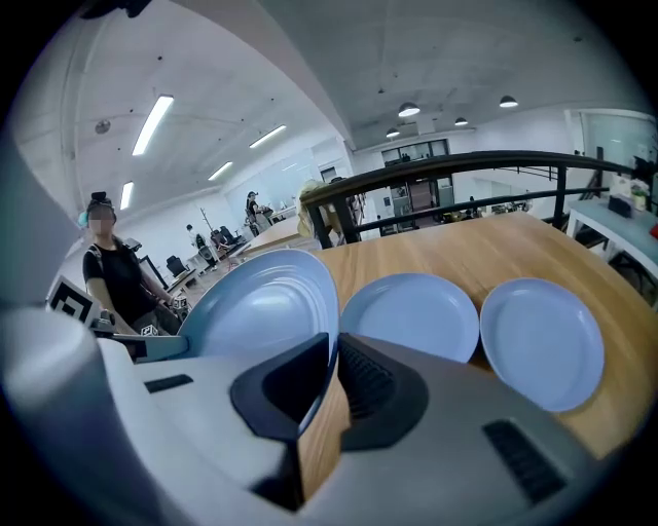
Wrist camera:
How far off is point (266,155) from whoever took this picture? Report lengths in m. Around 4.320m
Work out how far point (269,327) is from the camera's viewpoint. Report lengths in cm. Around 15.9cm
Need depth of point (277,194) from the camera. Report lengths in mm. Around 4971mm
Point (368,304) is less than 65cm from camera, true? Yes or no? Yes
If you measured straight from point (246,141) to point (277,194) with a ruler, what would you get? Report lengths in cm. Around 203.0cm
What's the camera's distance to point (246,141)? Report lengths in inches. Around 146.2in
